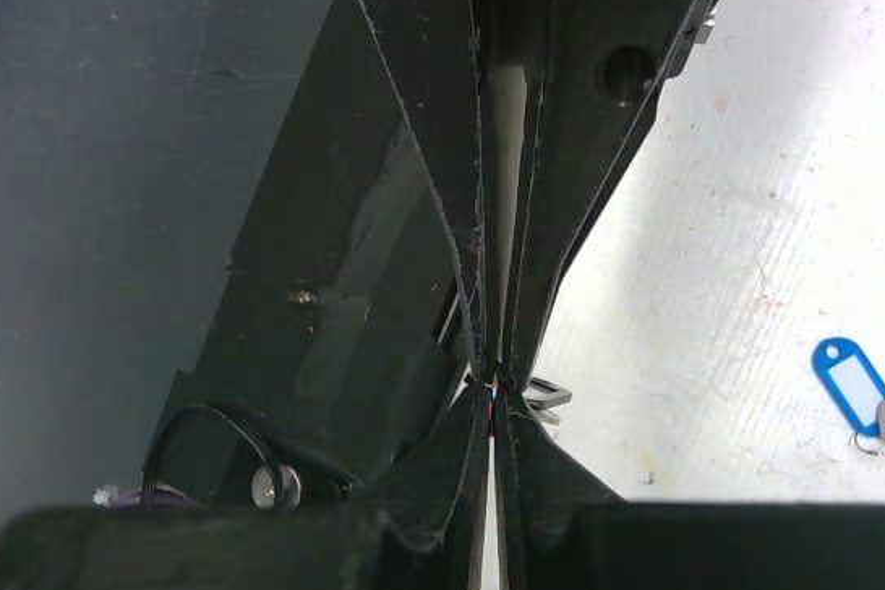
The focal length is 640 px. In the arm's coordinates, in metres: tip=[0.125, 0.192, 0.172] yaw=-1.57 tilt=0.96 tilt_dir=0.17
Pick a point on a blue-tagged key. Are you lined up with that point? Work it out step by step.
Blue-tagged key: pixel (843, 368)
Spot straight below the gripper: (576, 388)
Offset right in the picture ≈ 0.123 m
Offset up in the picture ≈ 0.010 m
Picture right, in the arm's axes = (cos(yaw), sin(yaw)) = (cos(-1.57), sin(-1.57)) = (0.001, -1.000)
Picture up, in the arm's axes = (-sin(yaw), cos(yaw)) = (1.000, 0.001)
Move = offset right · picture right + offset up · picture up = 0.123 · (0.001, -1.000) + 0.010 · (1.000, 0.001) = (0.010, -0.123) m
Target = tip + move = (0.125, 0.192) + (0.010, -0.123) = (0.135, 0.069) m
Distance to move = √(0.010² + (-0.123)²) = 0.123 m
Lined up (within 0.02 m)? 0.123 ≥ 0.02, so no
